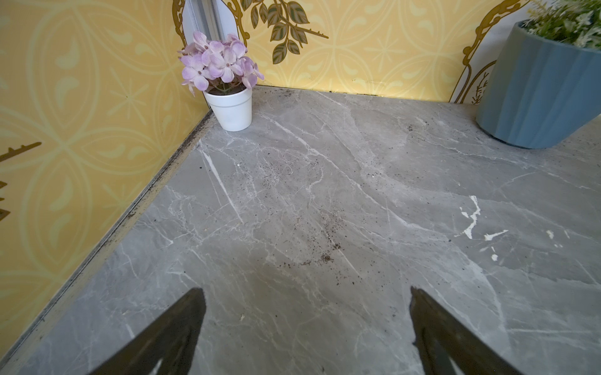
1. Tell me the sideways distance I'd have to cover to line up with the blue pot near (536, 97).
right: 0.282 meters
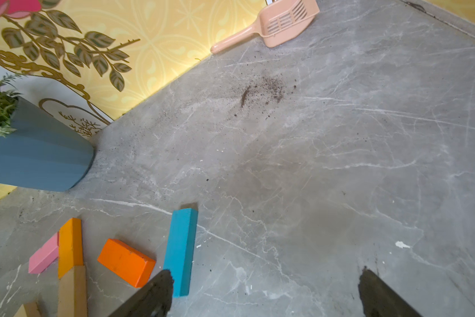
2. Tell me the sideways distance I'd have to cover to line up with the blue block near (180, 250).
left: 0.095 meters
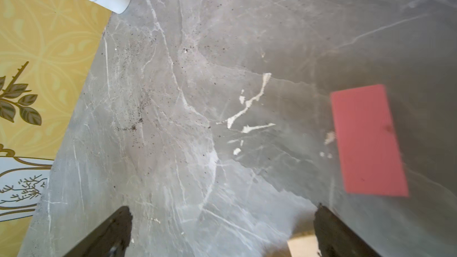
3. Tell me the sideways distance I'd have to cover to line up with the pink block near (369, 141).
right: 0.088 meters
